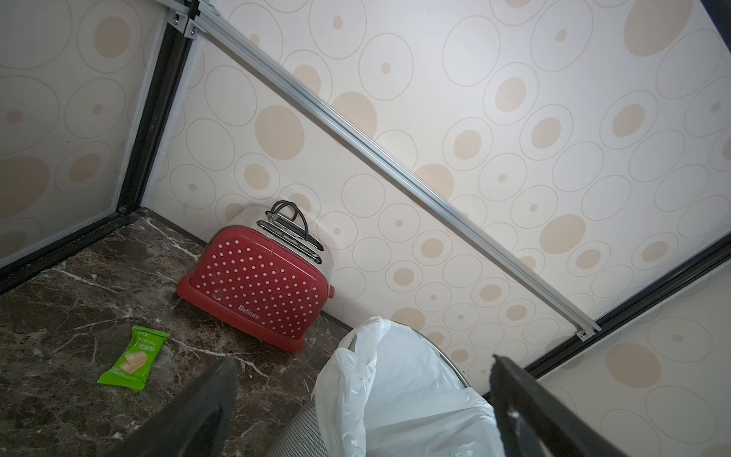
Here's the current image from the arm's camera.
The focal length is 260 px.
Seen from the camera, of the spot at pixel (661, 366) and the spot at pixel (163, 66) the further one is the spot at pixel (661, 366).
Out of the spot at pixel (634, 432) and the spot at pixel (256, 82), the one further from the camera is the spot at pixel (634, 432).
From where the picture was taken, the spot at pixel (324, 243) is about 0.67 meters away.
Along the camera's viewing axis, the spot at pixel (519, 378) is 0.08 meters out.
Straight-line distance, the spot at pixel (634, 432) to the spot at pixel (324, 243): 0.85 meters.
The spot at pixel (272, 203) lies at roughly 0.62 meters from the camera.
